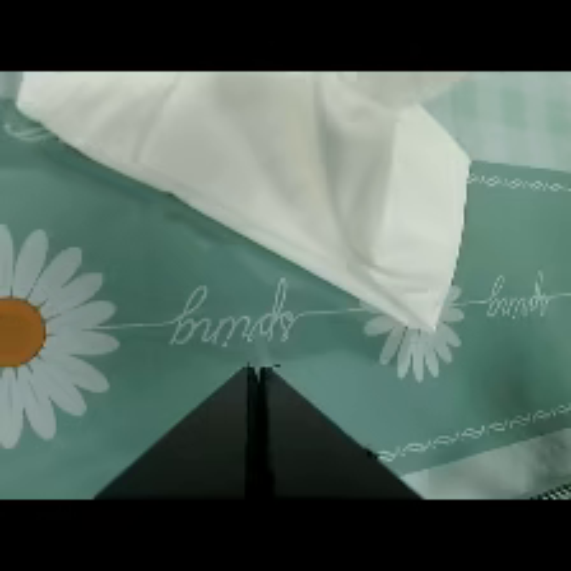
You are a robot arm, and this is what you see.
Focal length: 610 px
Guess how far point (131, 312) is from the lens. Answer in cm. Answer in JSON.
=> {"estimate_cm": 36.6}
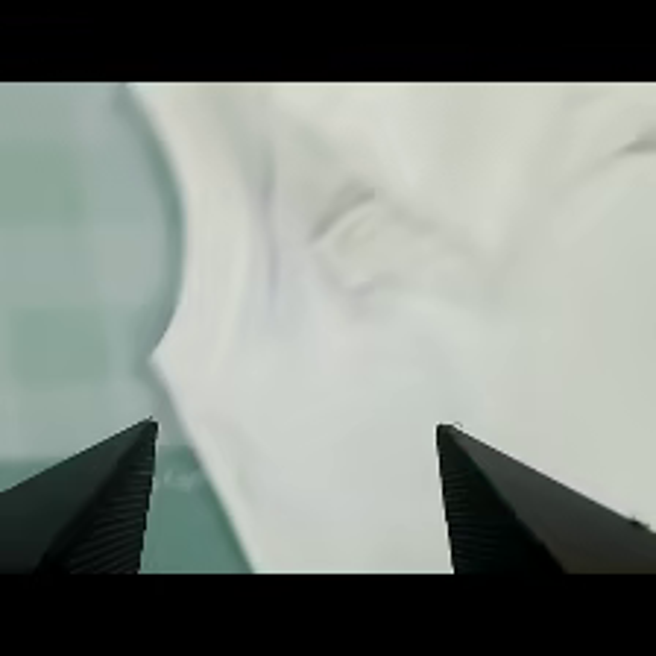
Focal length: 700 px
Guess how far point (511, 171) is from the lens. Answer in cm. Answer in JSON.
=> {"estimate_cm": 35.2}
